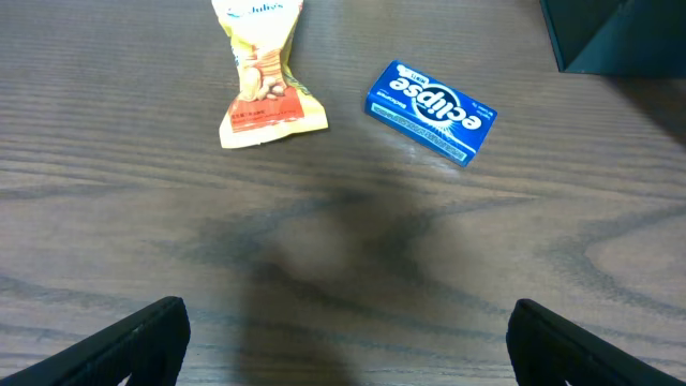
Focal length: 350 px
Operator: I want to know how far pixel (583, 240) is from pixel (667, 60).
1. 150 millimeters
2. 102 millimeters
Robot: 1
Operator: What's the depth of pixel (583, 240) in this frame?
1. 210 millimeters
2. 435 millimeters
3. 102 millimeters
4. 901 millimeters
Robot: 1
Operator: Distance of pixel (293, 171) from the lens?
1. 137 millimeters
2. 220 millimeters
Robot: 2
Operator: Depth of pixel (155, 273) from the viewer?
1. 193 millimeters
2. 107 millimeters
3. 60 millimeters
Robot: 1
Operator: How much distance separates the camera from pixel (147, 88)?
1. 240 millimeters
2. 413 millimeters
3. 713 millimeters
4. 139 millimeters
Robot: 1
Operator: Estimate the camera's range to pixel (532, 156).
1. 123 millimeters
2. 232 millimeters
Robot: 2
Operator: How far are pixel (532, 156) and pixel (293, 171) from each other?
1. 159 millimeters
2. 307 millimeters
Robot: 1
